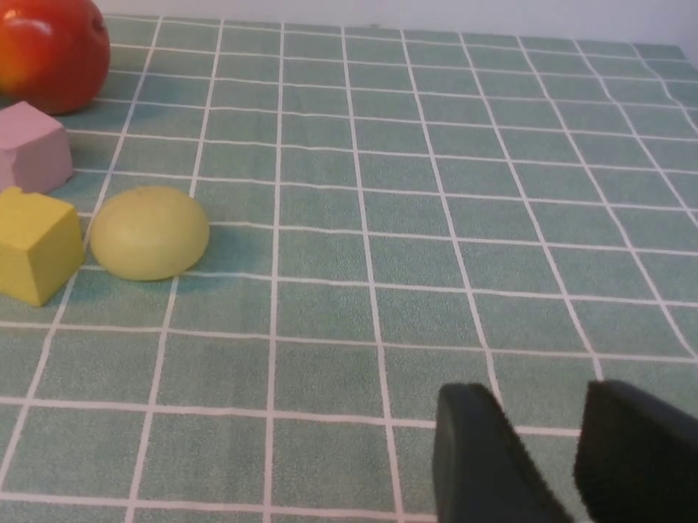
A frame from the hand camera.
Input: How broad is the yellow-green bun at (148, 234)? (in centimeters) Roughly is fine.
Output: around 6 centimeters
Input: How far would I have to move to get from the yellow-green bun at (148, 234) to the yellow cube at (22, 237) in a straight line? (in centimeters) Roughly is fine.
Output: around 5 centimeters
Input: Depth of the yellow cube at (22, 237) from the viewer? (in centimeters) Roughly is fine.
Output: around 28 centimeters
